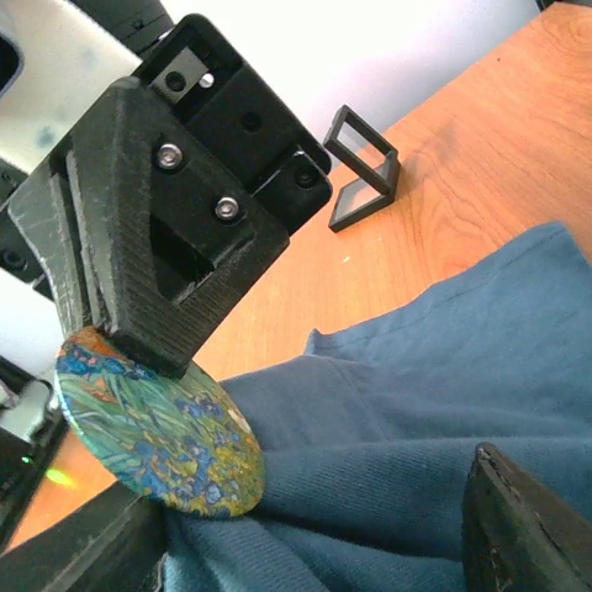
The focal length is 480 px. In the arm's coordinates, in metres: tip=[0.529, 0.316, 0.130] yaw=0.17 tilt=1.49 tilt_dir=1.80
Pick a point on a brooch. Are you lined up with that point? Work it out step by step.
Brooch: pixel (163, 432)
Going straight down, the gripper lands: below the image
Offset right in the image ≈ -0.011 m
Offset up in the image ≈ -0.011 m (as if seen from straight overhead; perspective puts the point's pixel above the landing spot)
Image right, in the arm's axes = (cos(yaw), sin(yaw)) = (cos(0.17), sin(0.17)) = (0.986, 0.169)
Image up, in the arm's axes = (-sin(yaw), cos(yaw)) = (-0.169, 0.986)
Move = offset right × image right + offset up × image up = -0.011 × (0.986, 0.169) + (-0.011) × (-0.169, 0.986) = (-0.009, -0.013) m
Target = tip + move = (0.529, 0.316) + (-0.009, -0.013) = (0.520, 0.303) m
Length of the move = √((-0.009)² + (-0.013)²) = 0.016 m
Lined up (within 0.02 m)? 0.016 < 0.02, so yes
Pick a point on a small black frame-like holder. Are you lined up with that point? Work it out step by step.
Small black frame-like holder: pixel (364, 167)
Going straight down, the gripper lands: below the image
Offset right in the image ≈ -0.015 m
Offset up in the image ≈ 0.333 m
Image right, in the arm's axes = (cos(yaw), sin(yaw)) = (cos(0.17), sin(0.17)) = (0.986, 0.169)
Image up, in the arm's axes = (-sin(yaw), cos(yaw)) = (-0.169, 0.986)
Move = offset right × image right + offset up × image up = -0.015 × (0.986, 0.169) + 0.333 × (-0.169, 0.986) = (-0.071, 0.326) m
Target = tip + move = (0.529, 0.316) + (-0.071, 0.326) = (0.458, 0.642) m
Length of the move = √((-0.071)² + 0.326²) = 0.334 m
Lined up (within 0.02 m)? 0.334 ≥ 0.02, so no
